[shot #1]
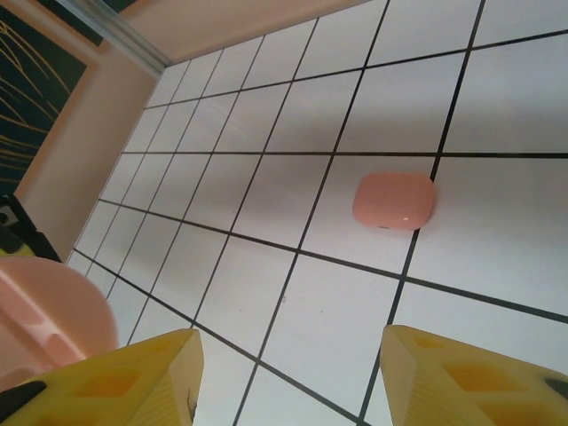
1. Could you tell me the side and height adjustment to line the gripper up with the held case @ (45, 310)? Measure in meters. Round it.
0.06 metres to the left, 0.01 metres up
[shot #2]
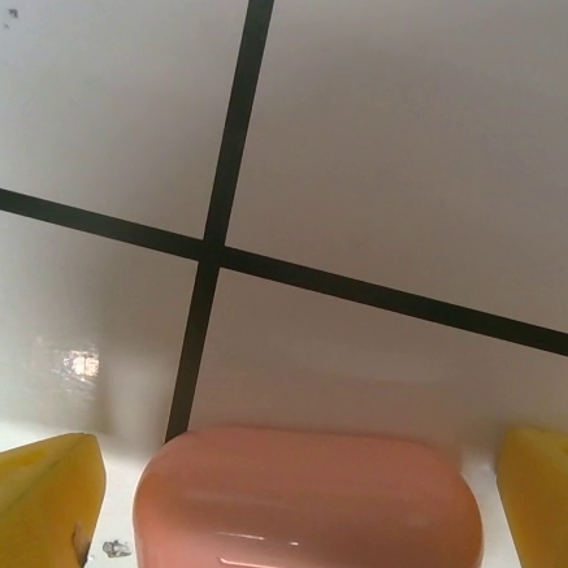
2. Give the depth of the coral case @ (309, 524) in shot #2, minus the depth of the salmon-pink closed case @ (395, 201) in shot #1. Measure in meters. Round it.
-0.17 metres
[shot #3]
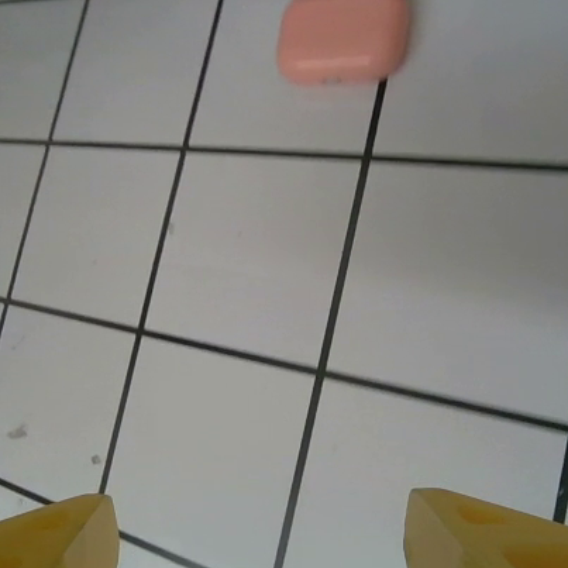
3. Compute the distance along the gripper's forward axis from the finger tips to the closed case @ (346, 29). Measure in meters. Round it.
about 0.21 metres
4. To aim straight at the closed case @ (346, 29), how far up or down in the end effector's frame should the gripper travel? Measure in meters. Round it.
0.08 metres up
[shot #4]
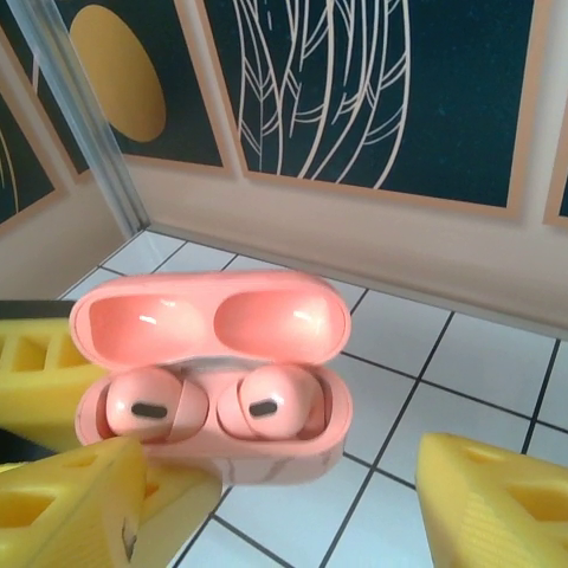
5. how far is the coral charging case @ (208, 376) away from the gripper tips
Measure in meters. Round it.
about 0.02 metres
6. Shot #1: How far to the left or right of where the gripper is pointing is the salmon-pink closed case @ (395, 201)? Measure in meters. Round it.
0.08 metres to the right
